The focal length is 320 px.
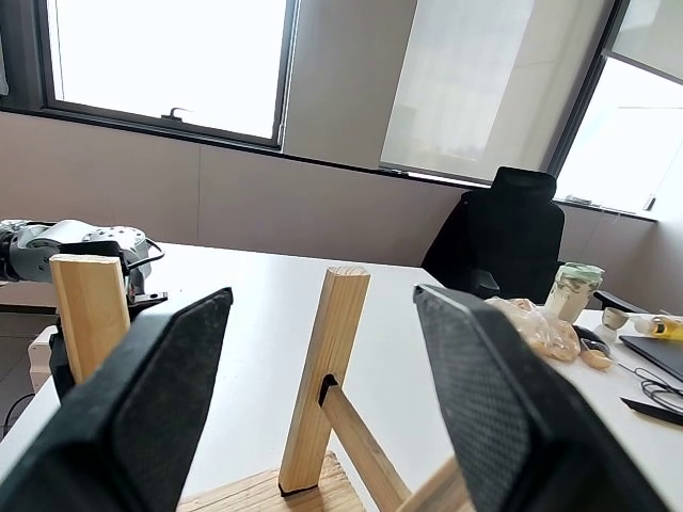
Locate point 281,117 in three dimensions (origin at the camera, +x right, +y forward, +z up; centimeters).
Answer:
(-21.2, 127.7, 61.7)

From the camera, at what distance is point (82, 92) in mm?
1140

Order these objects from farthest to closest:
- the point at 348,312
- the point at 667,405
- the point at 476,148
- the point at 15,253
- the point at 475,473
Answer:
the point at 476,148 → the point at 667,405 → the point at 15,253 → the point at 348,312 → the point at 475,473

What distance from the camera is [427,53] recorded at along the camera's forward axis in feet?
4.27

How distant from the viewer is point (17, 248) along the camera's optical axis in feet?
1.06

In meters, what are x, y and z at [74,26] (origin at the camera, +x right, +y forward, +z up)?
(-0.864, 1.047, 0.825)

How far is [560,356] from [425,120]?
3.746 ft

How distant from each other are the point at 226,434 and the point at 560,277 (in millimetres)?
736

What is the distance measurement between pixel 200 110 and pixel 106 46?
0.34m

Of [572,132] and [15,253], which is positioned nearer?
[15,253]

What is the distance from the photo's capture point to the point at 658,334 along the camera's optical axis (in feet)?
2.50

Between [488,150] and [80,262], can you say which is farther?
[488,150]

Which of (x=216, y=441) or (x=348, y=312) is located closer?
(x=348, y=312)

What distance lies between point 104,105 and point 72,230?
1.15 m

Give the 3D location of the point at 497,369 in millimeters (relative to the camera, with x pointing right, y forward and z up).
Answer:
(31, 62, -18)

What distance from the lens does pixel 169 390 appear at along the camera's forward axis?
0.07 metres

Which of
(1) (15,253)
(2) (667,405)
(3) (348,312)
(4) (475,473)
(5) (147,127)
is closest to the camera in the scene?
(4) (475,473)

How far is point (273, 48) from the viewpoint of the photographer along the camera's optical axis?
3.910ft

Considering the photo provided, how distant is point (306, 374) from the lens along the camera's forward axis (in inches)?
8.23

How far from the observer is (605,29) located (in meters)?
1.42

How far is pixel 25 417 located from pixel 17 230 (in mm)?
202

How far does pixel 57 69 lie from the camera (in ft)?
3.53

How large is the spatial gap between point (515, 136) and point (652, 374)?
4.176ft
